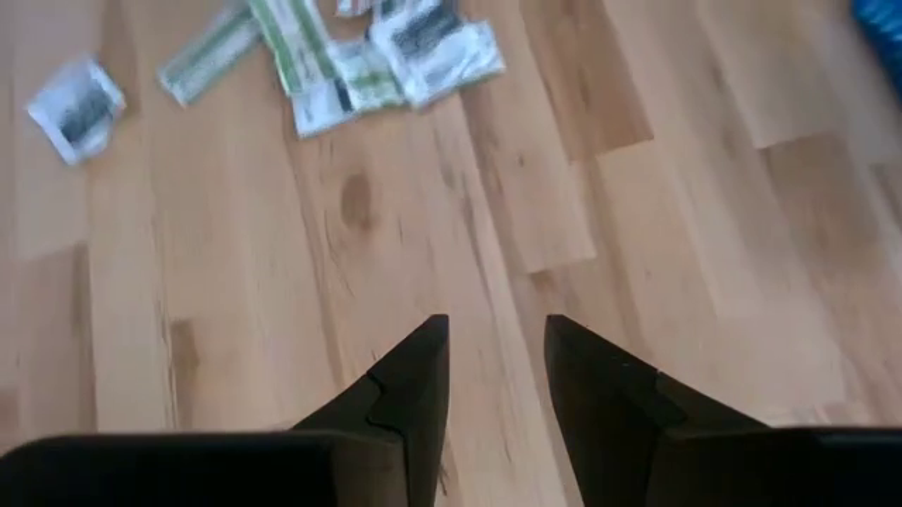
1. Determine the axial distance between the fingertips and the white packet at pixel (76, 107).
About 18.5 cm, forward only.
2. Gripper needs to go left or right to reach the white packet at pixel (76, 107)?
Left.
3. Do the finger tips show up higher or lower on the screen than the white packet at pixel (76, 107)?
In the 2D image, the finger tips appear lower than the white packet at pixel (76, 107).
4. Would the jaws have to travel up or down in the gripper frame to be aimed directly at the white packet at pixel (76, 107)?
Move the gripper up.
